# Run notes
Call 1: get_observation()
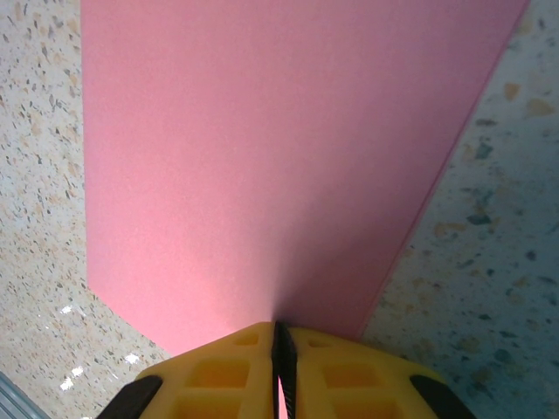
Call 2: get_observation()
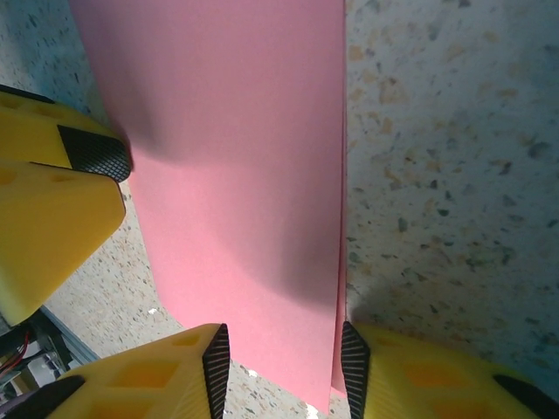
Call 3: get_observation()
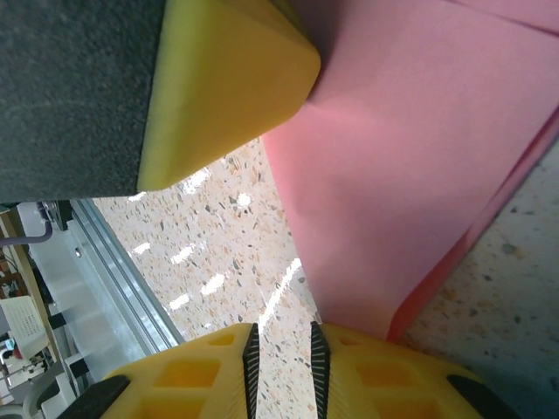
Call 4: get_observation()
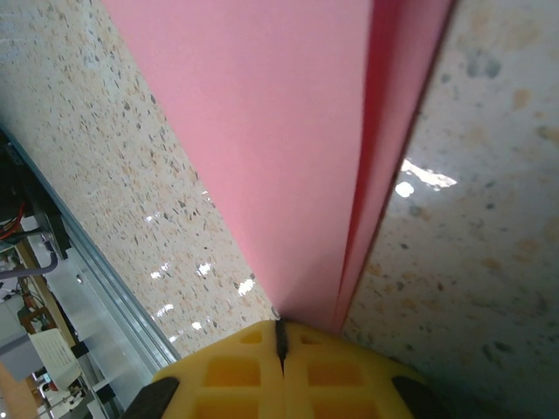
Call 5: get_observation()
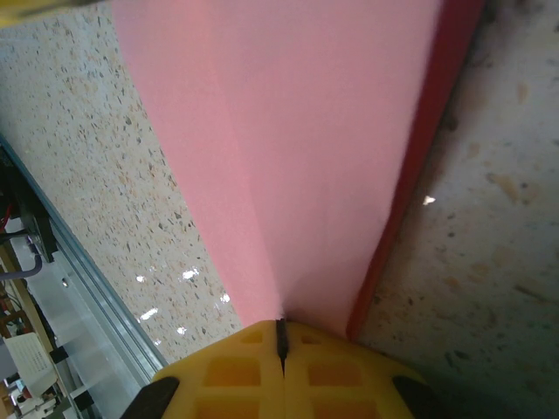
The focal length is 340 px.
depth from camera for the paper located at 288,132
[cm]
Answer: 6.6 centimeters
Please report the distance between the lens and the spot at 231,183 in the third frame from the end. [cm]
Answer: 11.1 centimeters
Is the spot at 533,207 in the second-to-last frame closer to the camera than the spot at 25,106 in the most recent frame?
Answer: yes
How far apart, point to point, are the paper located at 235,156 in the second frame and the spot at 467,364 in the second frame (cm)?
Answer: 7.2 centimeters
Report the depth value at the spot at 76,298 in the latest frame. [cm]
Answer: 33.1 centimeters
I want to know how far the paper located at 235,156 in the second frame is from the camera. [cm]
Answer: 9.4 centimeters
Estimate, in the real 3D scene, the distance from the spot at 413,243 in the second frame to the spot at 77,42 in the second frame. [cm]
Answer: 12.8 centimeters
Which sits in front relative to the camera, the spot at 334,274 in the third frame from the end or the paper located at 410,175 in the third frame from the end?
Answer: the paper located at 410,175 in the third frame from the end
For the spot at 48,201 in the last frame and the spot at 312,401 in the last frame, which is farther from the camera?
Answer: the spot at 48,201 in the last frame
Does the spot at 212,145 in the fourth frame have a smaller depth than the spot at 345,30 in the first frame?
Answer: no
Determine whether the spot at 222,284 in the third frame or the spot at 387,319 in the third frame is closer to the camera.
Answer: the spot at 387,319 in the third frame
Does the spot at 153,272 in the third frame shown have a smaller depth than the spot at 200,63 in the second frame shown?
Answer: no
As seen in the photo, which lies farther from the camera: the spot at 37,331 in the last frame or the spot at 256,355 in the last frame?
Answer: the spot at 37,331 in the last frame
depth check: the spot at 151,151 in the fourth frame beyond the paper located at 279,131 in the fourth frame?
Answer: yes
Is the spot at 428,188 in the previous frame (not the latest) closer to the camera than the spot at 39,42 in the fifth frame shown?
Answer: yes
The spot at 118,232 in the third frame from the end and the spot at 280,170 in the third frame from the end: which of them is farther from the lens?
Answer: the spot at 118,232 in the third frame from the end
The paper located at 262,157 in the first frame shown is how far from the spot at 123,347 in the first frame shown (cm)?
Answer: 11.1 centimeters
